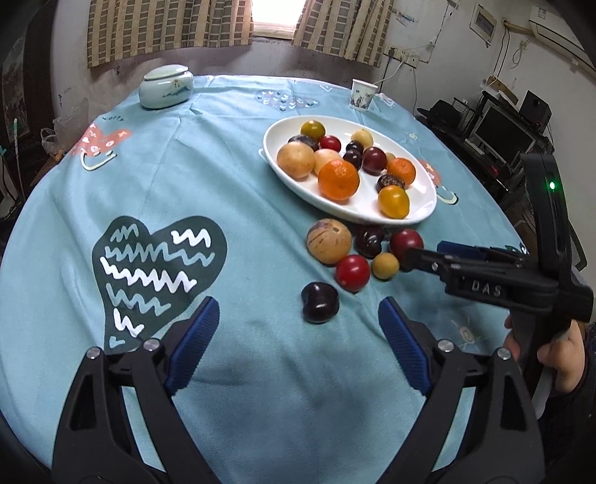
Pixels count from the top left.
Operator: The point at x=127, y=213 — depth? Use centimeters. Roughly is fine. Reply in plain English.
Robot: It's 20 cm away.
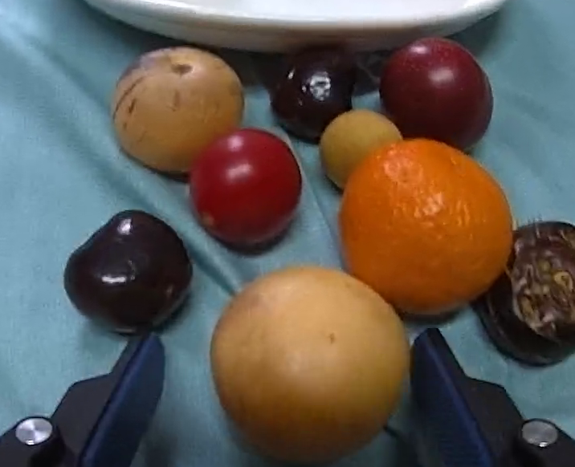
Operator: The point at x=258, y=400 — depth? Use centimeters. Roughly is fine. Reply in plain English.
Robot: It's 10 cm away.
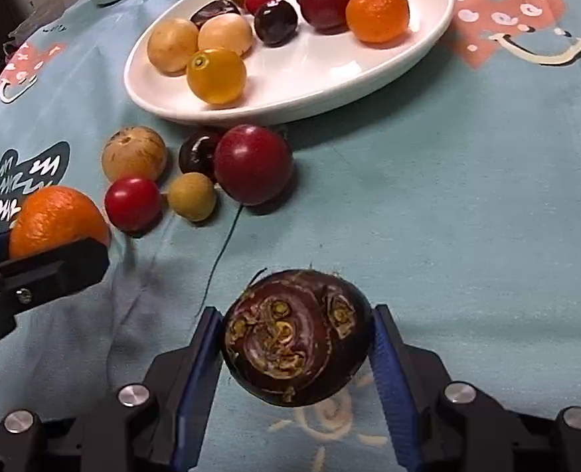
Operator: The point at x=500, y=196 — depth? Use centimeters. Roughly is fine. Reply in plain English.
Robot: It's 17 cm away.
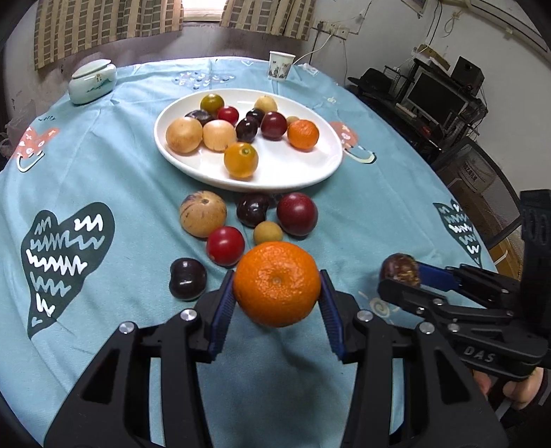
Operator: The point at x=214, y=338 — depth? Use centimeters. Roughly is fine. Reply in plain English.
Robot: It's 7 cm away.
